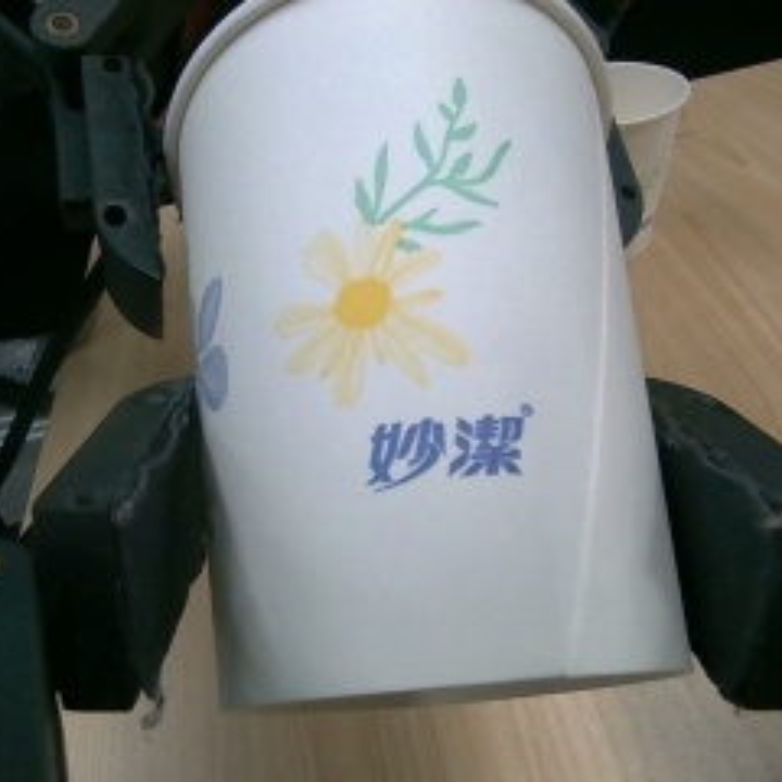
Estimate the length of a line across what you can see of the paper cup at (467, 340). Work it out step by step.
Actual span ≈ 5.3 cm
Edges: (199, 367), (633, 324)
Span in pixels = √((633 - 199)² + (367 - 324)²) = 436 px
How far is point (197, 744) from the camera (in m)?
0.22
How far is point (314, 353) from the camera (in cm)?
7.8
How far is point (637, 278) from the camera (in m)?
0.35
